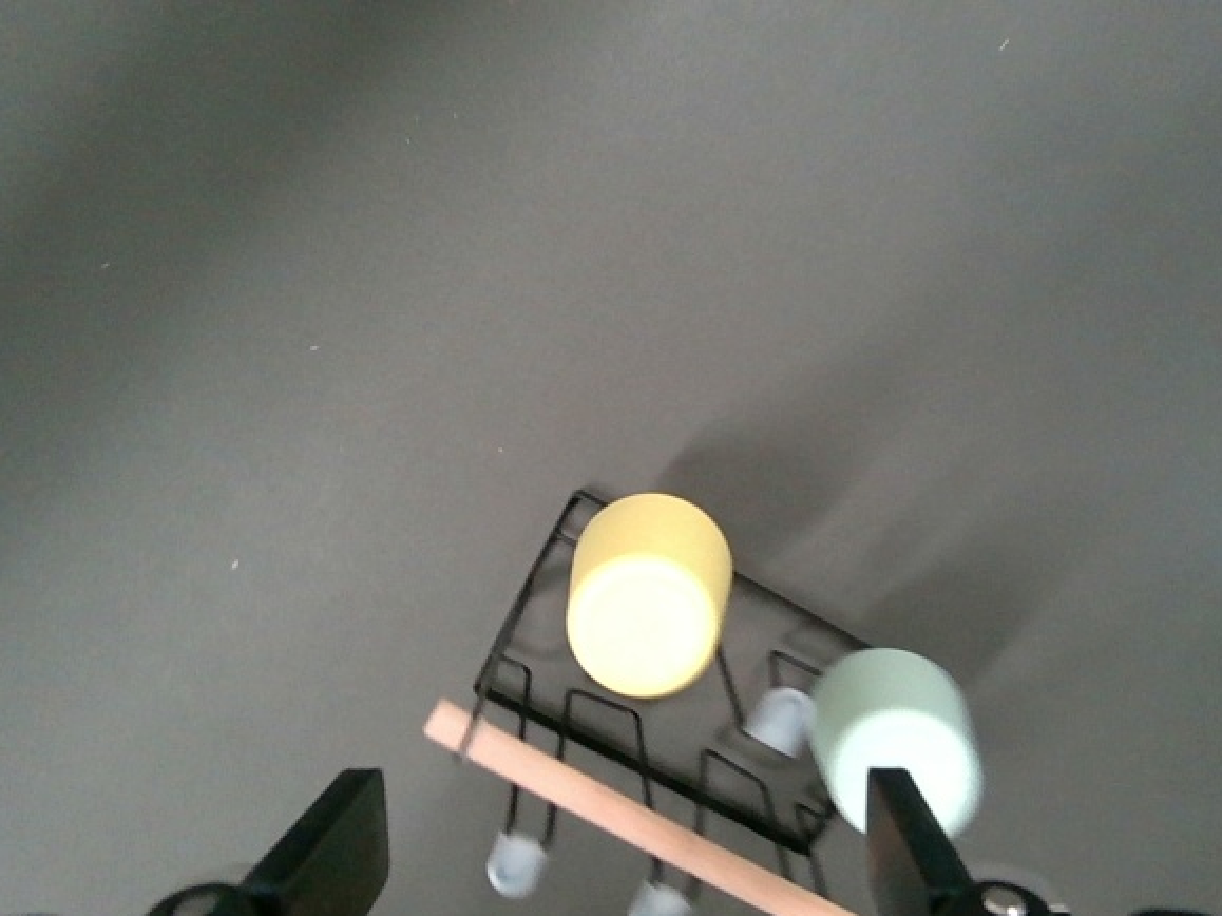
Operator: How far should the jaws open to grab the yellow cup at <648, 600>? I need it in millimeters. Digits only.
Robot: 60
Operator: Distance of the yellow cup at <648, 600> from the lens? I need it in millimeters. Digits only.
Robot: 299
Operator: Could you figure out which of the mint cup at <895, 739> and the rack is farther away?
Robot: rack
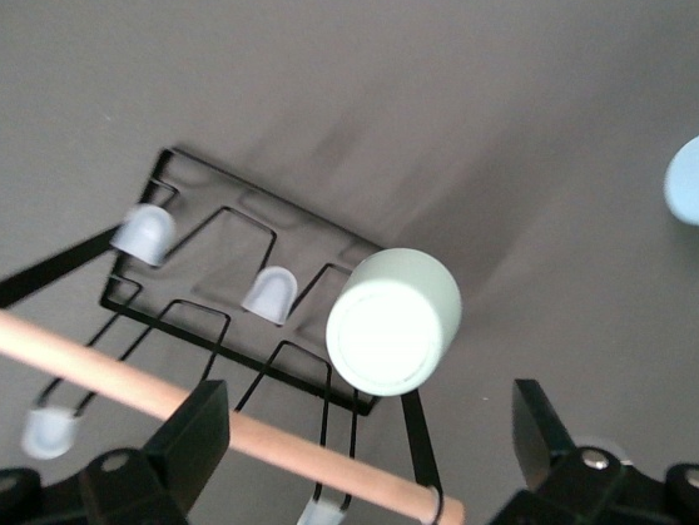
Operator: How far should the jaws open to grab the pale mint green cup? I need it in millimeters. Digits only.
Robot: 58
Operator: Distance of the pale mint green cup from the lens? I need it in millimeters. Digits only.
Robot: 225
